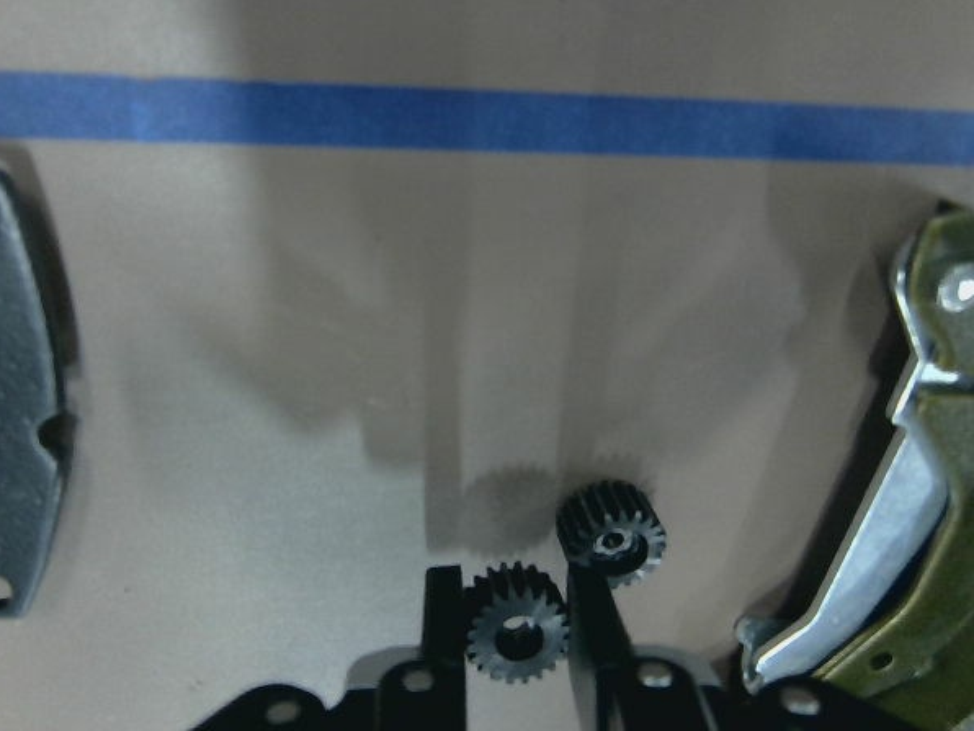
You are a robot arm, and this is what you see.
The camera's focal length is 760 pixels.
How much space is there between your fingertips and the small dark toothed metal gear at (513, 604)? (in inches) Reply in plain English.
Straight-line range from the fingertips to the small dark toothed metal gear at (513, 604): 0.5 inches.
